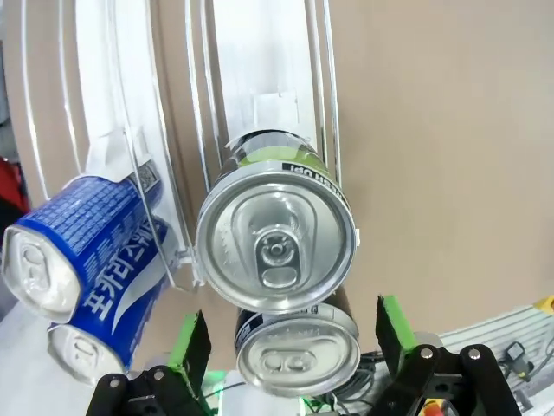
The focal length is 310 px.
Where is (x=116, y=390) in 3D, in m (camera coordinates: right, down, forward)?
(-0.053, 0.053, 0.080)

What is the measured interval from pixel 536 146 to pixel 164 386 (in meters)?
0.36

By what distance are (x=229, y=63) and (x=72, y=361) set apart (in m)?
0.22

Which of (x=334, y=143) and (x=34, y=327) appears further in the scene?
(x=34, y=327)

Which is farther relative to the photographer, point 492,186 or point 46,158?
point 492,186

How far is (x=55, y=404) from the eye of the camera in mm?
995

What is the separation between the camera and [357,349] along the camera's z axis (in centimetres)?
12.6

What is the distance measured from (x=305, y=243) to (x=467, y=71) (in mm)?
227

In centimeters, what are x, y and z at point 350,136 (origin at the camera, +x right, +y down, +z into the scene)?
(5.2, -6.8, 23.2)

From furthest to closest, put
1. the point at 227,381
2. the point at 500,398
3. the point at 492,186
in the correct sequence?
the point at 227,381 > the point at 492,186 > the point at 500,398

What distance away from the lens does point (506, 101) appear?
0.721ft

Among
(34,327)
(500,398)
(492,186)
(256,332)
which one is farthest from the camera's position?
(34,327)

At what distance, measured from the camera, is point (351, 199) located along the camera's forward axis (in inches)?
10.01

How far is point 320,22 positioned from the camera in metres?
0.19

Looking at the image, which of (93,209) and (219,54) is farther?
(219,54)

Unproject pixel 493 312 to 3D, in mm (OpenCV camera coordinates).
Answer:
(267, 112, 325)

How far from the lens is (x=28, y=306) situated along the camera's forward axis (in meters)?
0.12

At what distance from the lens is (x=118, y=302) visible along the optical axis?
0.15 m

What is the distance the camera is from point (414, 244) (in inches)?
10.85

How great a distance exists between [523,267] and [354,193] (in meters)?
0.25

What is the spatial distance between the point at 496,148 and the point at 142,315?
0.32m

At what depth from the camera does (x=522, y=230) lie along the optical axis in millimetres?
277
